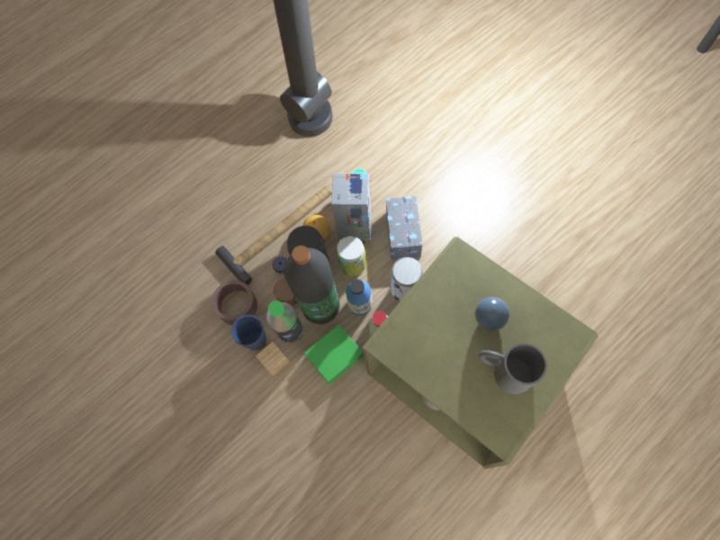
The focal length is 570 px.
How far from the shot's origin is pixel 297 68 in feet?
4.095

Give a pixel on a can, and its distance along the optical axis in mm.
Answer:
[404,276], 1181 mm

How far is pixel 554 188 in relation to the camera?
4.502 feet

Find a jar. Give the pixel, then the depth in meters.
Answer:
[351,256], 1.229 meters

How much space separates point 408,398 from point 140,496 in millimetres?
588

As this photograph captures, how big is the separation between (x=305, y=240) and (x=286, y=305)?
151 mm

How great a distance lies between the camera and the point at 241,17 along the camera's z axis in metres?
1.615

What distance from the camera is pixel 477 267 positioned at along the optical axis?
1046 mm

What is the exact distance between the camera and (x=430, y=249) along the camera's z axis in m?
1.332

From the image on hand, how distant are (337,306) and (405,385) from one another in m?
0.226

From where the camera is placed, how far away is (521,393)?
96.1cm

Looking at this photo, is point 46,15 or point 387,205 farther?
point 46,15

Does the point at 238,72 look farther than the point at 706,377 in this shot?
Yes

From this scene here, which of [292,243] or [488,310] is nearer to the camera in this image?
[488,310]

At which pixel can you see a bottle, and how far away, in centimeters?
[359, 297], 118.9 centimeters

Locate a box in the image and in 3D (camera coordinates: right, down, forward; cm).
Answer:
[352,206], at (-1.6, -13.1, 116.9)

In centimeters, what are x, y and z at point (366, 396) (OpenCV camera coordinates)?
(1.4, 27.1, 121.8)

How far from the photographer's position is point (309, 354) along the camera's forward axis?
1220 mm

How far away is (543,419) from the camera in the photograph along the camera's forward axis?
1.182 metres

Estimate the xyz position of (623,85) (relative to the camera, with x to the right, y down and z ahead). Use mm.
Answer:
(682, -479, 1469)

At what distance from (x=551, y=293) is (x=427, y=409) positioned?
0.385 metres
